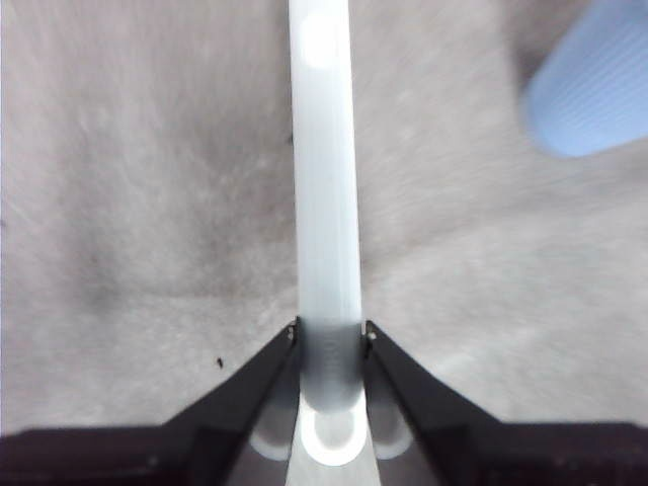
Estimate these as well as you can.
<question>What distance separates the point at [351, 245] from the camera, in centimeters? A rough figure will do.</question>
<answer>12 cm</answer>
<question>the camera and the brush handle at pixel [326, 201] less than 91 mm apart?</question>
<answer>no</answer>
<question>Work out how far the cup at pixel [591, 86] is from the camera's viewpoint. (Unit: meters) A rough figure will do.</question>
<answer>0.21 m</answer>
